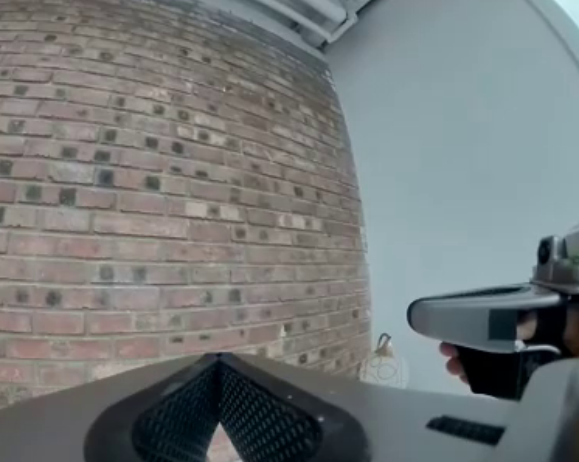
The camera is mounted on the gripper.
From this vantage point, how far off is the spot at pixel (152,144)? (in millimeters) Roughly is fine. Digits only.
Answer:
533
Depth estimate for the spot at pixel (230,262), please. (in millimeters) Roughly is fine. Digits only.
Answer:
625
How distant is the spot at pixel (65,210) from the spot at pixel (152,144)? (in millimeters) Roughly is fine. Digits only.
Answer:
283
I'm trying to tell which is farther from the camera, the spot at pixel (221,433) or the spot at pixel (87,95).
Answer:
spot at pixel (221,433)
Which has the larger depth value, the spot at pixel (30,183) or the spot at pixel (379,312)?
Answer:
spot at pixel (379,312)
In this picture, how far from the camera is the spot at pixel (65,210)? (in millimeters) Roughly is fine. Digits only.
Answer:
362
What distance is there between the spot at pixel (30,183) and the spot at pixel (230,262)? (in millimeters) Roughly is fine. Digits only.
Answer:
546
